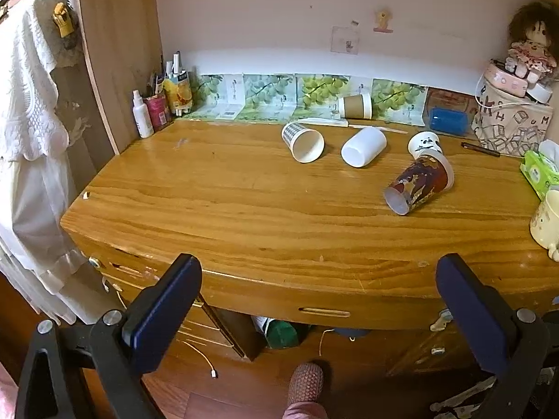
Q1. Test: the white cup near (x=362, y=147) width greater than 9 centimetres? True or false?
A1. False

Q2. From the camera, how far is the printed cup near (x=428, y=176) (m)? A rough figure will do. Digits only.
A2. 0.48

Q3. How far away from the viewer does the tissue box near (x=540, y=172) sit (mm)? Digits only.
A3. 501

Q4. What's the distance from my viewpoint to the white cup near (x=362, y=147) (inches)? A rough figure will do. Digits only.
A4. 22

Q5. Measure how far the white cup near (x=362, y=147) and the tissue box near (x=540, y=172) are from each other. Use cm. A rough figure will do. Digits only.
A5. 43

